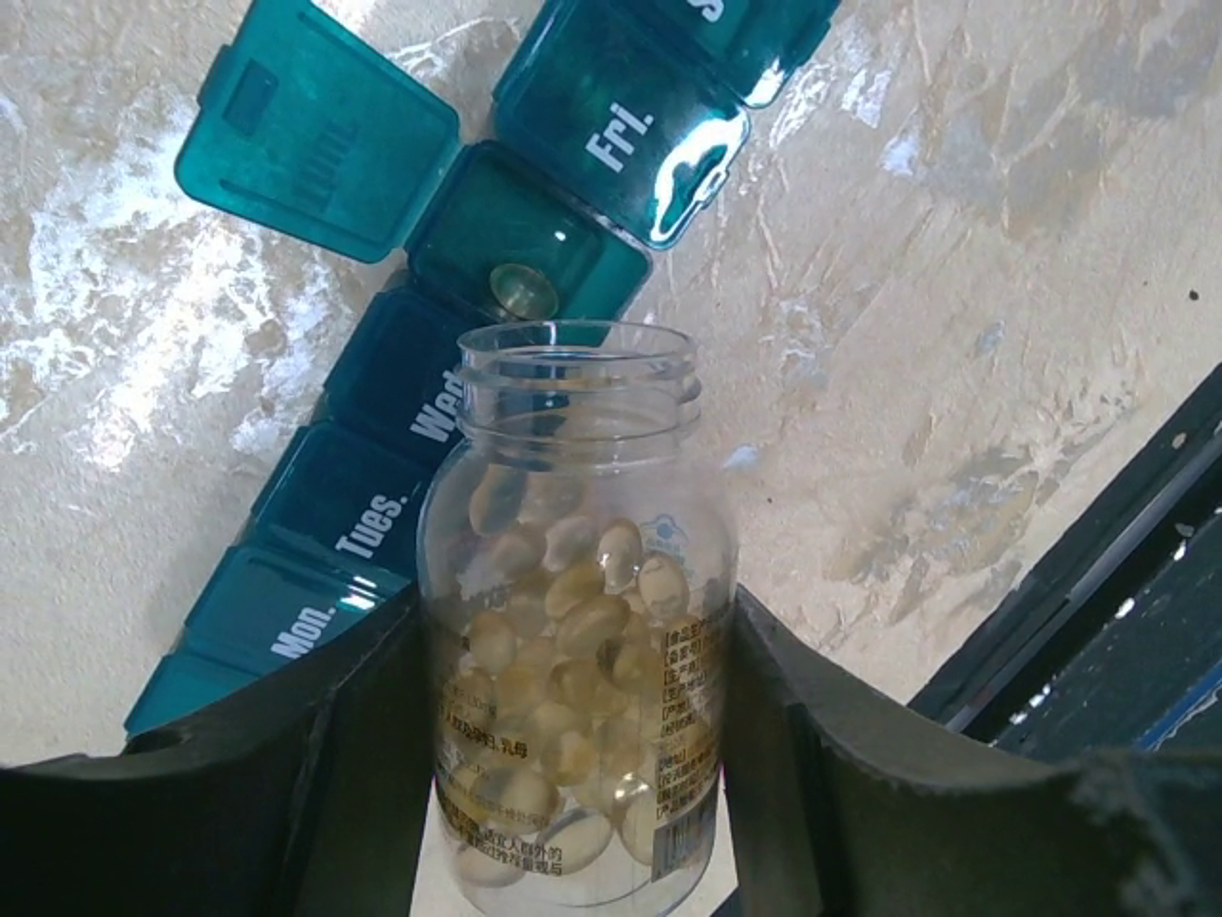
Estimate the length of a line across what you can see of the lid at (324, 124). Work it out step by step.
Real size: about 2.7 cm
Endpoints: (266, 225), (369, 48)
Apparent size = sqrt((369 - 266)^2 + (225 - 48)^2) = 205 px
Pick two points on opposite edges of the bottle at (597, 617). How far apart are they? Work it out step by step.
Real size: about 4.5 cm
Endpoints: (429, 620), (727, 615)
Apparent size = sqrt((727 - 429)^2 + (620 - 615)^2) = 298 px
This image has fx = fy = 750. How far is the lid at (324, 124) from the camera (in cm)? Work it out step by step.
Depth = focal length * real size / apparent size = 750 * 2.7 / 205 = 9.9 cm
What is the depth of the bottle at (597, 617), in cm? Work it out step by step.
Depth = focal length * real size / apparent size = 750 * 4.5 / 298 = 11.3 cm
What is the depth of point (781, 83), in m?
0.13
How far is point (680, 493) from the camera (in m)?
0.11
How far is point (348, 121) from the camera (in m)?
0.10
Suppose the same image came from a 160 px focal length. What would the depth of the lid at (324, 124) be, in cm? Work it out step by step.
Depth = focal length * real size / apparent size = 160 * 2.7 / 205 = 2.1 cm
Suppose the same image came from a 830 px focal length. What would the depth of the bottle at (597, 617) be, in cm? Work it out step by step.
Depth = focal length * real size / apparent size = 830 * 4.5 / 298 = 12.5 cm
